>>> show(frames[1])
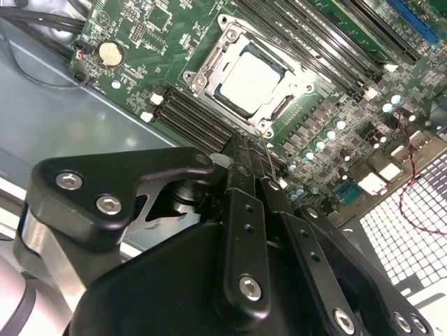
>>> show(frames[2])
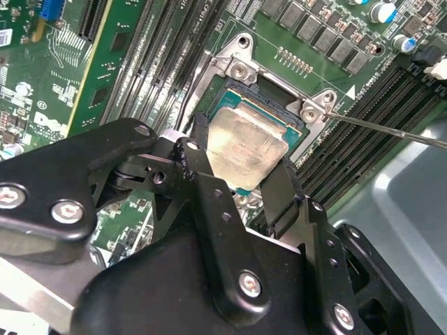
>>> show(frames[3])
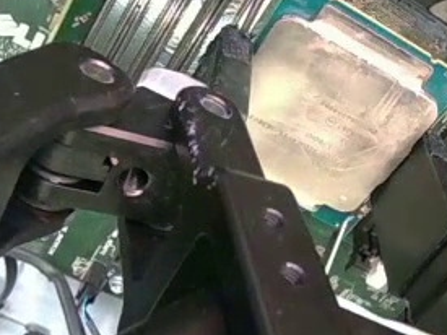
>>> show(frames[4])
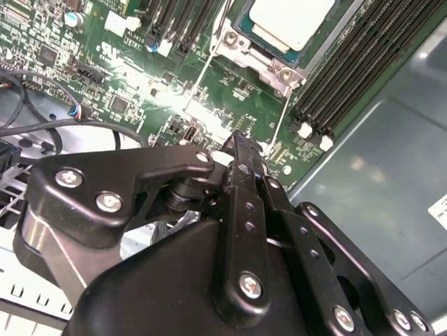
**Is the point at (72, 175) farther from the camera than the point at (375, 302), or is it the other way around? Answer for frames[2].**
The point at (375, 302)

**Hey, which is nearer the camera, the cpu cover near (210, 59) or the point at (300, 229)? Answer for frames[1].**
The point at (300, 229)

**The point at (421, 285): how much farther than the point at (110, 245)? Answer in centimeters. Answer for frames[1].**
12.1 centimetres

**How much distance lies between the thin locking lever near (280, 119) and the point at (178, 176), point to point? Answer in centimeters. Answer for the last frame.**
13.6 centimetres

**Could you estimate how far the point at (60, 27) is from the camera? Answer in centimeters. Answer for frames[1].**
24.5 centimetres

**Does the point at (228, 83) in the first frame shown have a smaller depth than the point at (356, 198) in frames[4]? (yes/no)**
No

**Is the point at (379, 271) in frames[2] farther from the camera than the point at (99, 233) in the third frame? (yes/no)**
No

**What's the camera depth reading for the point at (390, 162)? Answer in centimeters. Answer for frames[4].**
16.8 centimetres

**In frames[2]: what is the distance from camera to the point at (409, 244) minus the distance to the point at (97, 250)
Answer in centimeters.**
-6.4 centimetres

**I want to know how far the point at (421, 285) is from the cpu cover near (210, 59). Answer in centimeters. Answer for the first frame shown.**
23.3 centimetres

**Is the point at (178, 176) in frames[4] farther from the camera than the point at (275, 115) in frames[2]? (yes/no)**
No

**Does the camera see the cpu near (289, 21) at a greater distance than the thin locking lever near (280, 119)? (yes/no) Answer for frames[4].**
No

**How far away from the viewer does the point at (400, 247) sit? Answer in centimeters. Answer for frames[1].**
21.8 centimetres

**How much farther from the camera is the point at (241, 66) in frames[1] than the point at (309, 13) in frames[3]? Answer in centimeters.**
10.2 centimetres

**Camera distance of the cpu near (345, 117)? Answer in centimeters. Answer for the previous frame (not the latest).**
14.3 centimetres

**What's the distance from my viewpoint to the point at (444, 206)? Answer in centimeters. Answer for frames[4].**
12.6 centimetres

